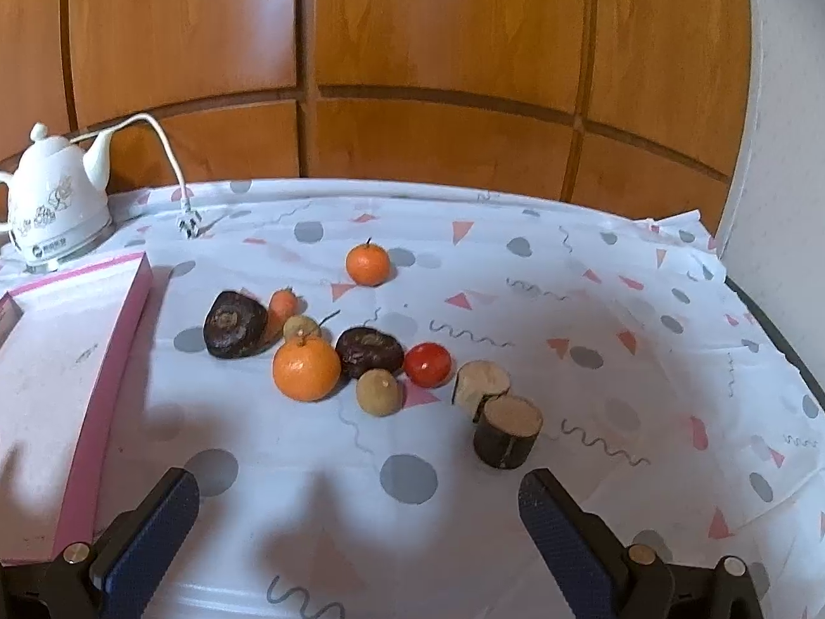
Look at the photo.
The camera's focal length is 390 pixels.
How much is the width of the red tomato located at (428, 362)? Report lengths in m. roughly 0.030 m
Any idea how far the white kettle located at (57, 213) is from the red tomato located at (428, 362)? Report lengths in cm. My estimate is 47.4 cm.
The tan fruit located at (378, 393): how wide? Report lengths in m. Approximately 0.026 m.
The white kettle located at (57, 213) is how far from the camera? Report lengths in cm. Maybe 36.0 cm.
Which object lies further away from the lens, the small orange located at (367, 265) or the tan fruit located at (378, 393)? Probably the small orange.
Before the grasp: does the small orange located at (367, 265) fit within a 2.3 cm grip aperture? no
